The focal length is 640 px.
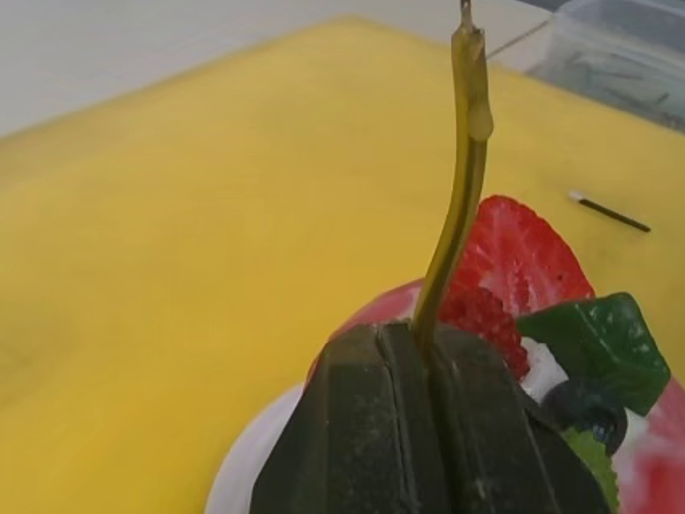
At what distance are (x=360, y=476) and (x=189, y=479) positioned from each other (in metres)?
0.126

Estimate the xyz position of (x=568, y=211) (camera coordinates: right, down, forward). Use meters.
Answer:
(0.111, -0.022, 0.312)

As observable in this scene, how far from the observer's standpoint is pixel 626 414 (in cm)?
11.5

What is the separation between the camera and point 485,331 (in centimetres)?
12.2

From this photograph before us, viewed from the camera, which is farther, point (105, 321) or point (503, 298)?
point (105, 321)

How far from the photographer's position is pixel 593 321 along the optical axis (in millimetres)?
117

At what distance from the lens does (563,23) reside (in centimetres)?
45.1

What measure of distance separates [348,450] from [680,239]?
0.295 meters

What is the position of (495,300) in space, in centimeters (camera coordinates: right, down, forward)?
(3.1, 0.9, 13.0)

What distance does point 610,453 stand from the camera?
0.112 metres

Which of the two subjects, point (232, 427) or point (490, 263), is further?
point (232, 427)

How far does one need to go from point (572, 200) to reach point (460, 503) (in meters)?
0.288

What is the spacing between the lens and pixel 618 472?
0.114 metres

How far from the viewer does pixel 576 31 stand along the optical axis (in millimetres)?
452

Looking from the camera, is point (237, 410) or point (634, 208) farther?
point (634, 208)

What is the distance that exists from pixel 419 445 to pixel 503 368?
0.058 ft

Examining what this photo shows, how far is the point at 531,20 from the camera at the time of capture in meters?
0.585
